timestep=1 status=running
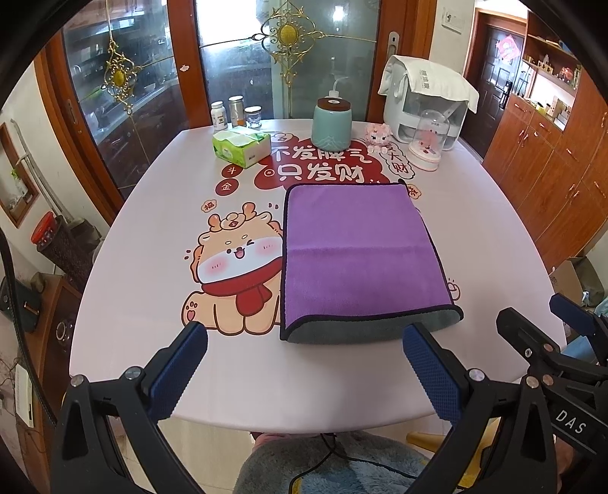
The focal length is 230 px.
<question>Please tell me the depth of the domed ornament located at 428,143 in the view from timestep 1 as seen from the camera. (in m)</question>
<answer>0.532 m</answer>
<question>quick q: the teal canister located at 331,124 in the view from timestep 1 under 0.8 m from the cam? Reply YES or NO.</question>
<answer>YES</answer>
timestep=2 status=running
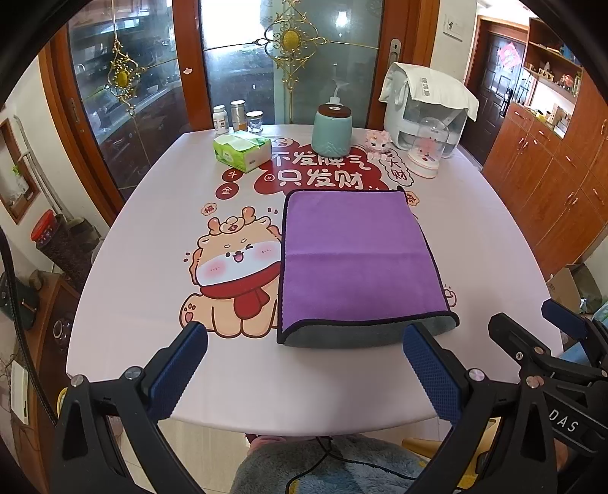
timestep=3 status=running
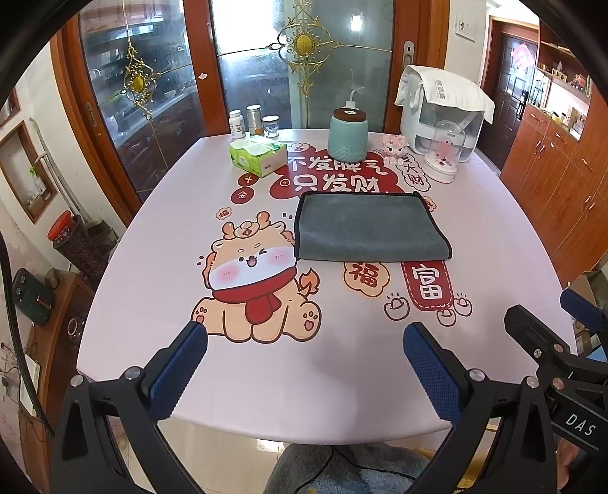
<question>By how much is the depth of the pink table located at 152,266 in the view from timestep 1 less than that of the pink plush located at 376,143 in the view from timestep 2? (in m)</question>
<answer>0.197 m</answer>
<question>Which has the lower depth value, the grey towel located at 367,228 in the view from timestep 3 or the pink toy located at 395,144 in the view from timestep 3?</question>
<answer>the grey towel</answer>
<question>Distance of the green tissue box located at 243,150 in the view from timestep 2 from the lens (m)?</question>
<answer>0.513 m</answer>
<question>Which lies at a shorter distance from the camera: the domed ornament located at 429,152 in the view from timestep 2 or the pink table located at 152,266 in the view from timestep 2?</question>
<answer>the pink table</answer>
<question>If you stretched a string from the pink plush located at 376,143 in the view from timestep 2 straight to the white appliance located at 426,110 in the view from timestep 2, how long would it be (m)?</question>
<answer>0.220 m</answer>
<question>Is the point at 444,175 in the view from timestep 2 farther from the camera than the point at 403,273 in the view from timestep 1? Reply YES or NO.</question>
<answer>YES</answer>
